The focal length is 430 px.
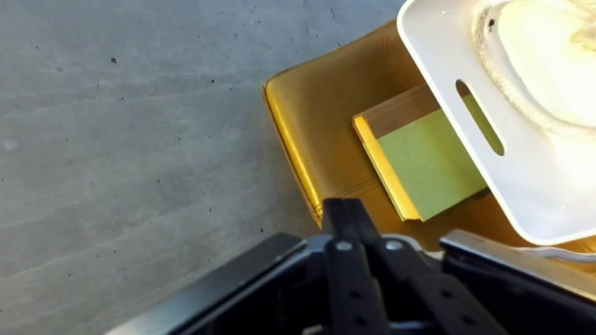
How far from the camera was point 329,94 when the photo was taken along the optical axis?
21.96 inches

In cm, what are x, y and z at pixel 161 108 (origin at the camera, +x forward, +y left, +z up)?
(60.4, 19.3, 8.3)

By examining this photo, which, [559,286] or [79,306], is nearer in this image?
[559,286]

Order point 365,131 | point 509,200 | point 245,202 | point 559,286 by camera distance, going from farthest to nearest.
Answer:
point 245,202 > point 365,131 > point 509,200 > point 559,286

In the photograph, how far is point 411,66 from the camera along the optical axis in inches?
24.15

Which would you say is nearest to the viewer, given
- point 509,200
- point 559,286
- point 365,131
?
point 559,286

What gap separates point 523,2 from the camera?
22.03 inches

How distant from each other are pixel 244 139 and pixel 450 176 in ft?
1.003

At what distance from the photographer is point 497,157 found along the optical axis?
49.5cm

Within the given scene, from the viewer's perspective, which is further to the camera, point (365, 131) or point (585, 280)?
point (365, 131)

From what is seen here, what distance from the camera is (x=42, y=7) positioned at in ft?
1.780

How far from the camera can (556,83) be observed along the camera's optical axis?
55.6 centimetres

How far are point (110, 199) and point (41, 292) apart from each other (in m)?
0.131

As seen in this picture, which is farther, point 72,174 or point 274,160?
point 274,160

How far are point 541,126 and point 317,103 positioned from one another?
283 mm

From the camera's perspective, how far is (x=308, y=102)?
21.41 inches

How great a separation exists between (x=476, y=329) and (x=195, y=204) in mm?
545

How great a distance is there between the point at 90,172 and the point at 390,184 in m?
0.369

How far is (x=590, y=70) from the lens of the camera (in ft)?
1.736

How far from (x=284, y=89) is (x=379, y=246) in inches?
16.89

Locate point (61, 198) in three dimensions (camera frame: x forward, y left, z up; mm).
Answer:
(496, 279, -37)

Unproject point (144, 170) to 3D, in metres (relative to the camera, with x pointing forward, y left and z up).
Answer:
(0.567, 0.204, -0.003)

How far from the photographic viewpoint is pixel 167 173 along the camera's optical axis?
0.584 metres
